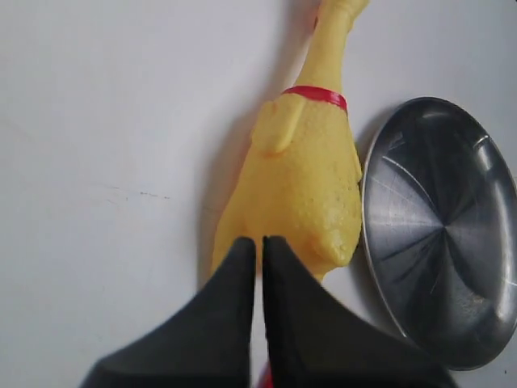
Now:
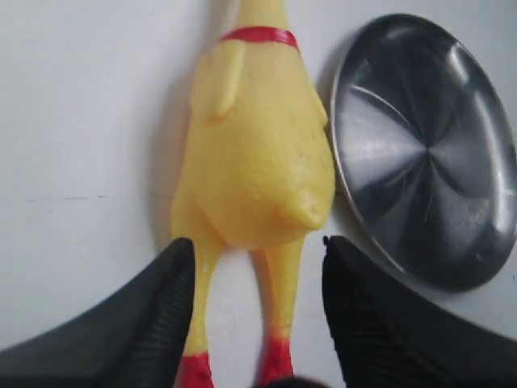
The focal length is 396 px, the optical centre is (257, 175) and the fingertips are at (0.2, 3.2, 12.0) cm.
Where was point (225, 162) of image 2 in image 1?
[274, 192]
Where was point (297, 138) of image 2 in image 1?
[336, 185]
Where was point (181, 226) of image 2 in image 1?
[225, 238]
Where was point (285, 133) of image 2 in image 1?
[327, 179]
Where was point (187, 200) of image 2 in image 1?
[235, 217]
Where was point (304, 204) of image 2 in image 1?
[334, 241]
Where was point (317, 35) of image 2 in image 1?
[362, 103]
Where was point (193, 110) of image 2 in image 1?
[252, 144]
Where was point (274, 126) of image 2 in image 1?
[319, 171]
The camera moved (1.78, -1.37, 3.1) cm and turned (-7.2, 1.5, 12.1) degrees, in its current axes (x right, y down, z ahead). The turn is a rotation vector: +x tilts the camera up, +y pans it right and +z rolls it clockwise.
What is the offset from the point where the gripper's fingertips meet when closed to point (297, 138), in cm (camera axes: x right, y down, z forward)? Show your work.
Same point in image 1: (336, 185)
Lens distortion: small
Without the rotation = (336, 185) rotated by (7.2, -1.5, -12.1) degrees = (321, 120)
Disparity in x = 321 - 297 = 24 px
Pixels from centre = 321 - 257 = 64 px
Depth = (focal length · move right - pixels from centre · move ahead) / disparity = (396 · 1.78 - 64 · 3.1) / 24 = (704.88 - 198.4) / 24 = 506.48 / 24 = 21.1 cm
Right of the camera = (x - centre x) · depth / focal length = (297 - 257) · 21.1 / 396 = 2.1 cm
Down from the camera = (y - centre y) · depth / focal length = (138 - 175) · 21.1 / 396 = -2.0 cm
From the fingertips = (right, down, depth) - fingertips = (2.1, -2.0, 21.1) - (0.2, 3.2, 12.0) = (1.9, -5.2, 9.1) cm
If I closed now, would that point be between the fingertips? no
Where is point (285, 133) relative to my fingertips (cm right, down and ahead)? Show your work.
Same point in image 1: (327, 179)
Lens distortion: small
Without the rotation = (327, 179) rotated by (7.2, -1.5, -12.1) degrees = (311, 116)
Disparity in x = 311 - 285 = 26 px
Pixels from centre = 311 - 257 = 54 px
Depth = (focal length · move right - pixels from centre · move ahead) / disparity = (396 · 1.78 - 54 · 3.1) / 26 = (704.88 - 167.4) / 26 = 537.48 / 26 = 20.7 cm
Right of the camera = (x - centre x) · depth / focal length = (285 - 257) · 20.7 / 396 = 1.5 cm
Down from the camera = (y - centre y) · depth / focal length = (133 - 175) · 20.7 / 396 = -2.2 cm
From the fingertips = (right, down, depth) - fingertips = (1.5, -2.2, 20.7) - (0.2, 3.2, 12.0) = (1.3, -5.4, 8.7) cm
If I closed now, would that point be between the fingertips? no
